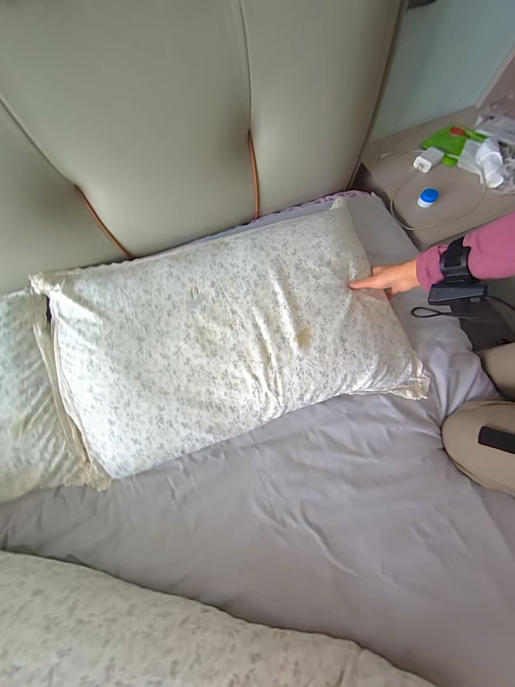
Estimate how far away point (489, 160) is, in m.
0.66
